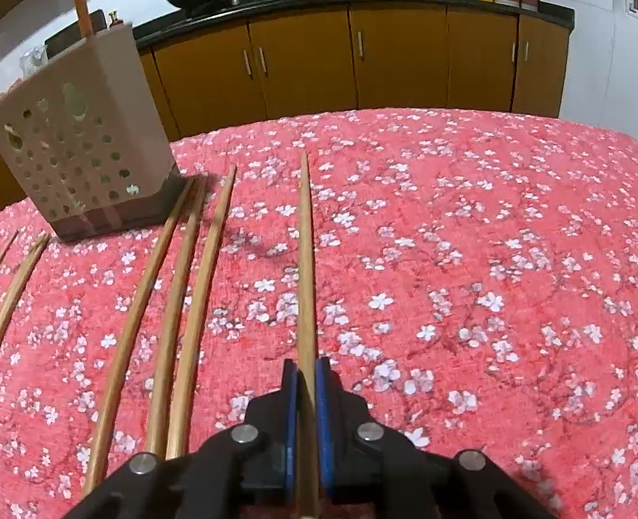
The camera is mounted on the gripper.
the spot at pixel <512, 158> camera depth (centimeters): 24.6
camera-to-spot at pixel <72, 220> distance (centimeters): 21.6
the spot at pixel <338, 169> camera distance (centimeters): 24.3
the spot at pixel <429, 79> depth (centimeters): 122.5
